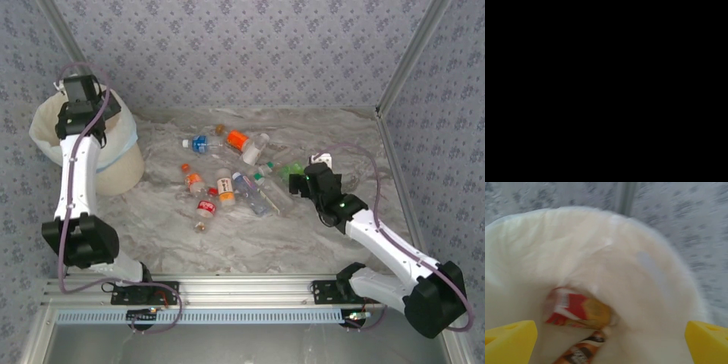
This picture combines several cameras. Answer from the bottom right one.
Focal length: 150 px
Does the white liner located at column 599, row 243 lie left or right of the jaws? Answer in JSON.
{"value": "left"}

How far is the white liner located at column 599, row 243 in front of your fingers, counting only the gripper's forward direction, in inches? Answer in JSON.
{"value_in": 6.2}

